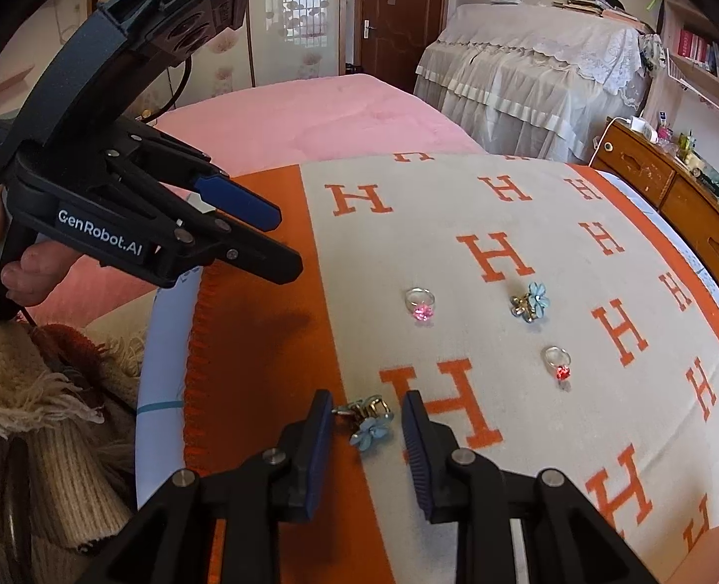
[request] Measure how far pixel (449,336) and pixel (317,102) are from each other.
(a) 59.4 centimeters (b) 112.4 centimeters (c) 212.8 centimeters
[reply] b
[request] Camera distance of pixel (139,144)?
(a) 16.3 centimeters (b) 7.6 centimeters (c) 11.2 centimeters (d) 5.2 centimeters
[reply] c
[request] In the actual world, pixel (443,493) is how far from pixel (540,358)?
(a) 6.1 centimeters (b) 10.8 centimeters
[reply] b
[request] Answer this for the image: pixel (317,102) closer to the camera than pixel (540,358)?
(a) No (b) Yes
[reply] a
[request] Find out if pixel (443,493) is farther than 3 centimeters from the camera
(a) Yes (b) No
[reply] a
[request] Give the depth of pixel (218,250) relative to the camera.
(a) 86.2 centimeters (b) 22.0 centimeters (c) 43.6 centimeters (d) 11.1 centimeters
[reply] d
